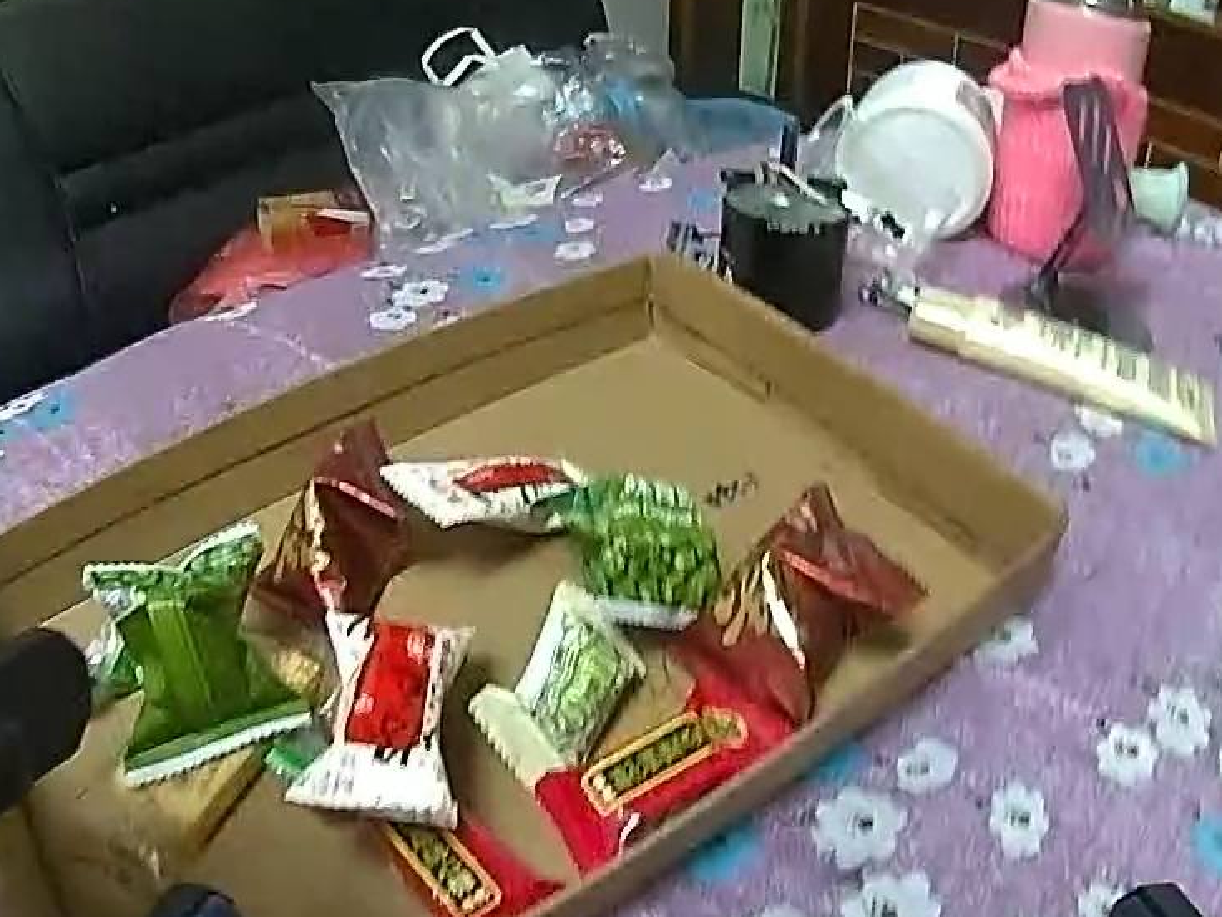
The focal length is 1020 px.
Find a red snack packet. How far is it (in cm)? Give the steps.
Position in the image: (811, 583)
Endpoints: (728, 685), (869, 540)
Apparent size = sqrt((869 - 728)**2 + (685 - 540)**2) = 202 px
Actual size ~ 5.5 cm
Distance from the camera = focal length * actual size / apparent size = 1020 * 5.5 / 202 = 27.8 cm
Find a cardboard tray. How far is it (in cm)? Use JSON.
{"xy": [645, 366], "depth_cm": 39.1}
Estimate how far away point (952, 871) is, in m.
0.239
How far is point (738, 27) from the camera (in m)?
1.553
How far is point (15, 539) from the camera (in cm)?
27.3
